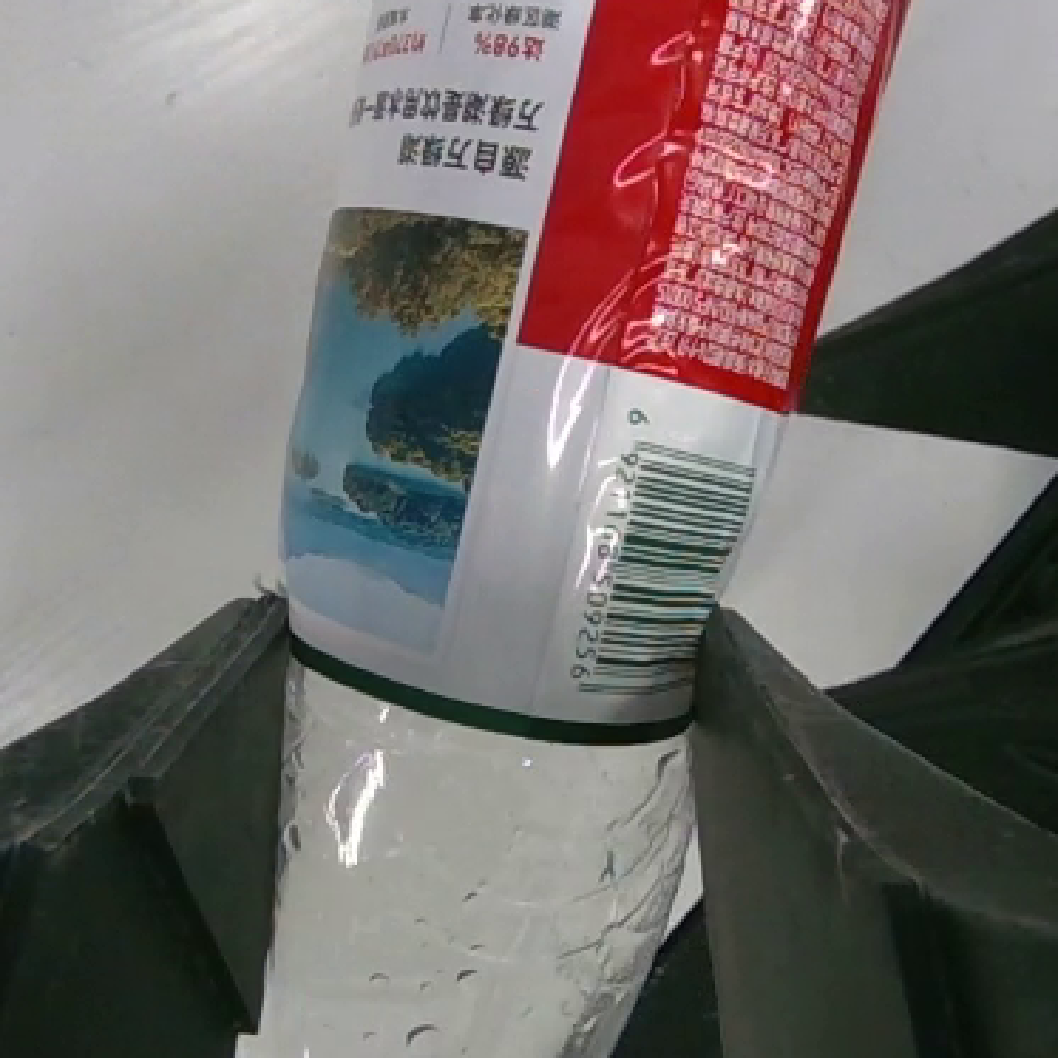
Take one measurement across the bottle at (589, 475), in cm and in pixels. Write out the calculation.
Physical span ≈ 4.9 cm
Endpoints: (302, 399), (746, 518)
Apparent span = √((746 − 302)² + (518 − 399)²) = 460 px
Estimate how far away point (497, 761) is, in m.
0.127
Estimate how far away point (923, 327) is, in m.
0.238
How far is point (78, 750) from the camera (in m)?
0.095
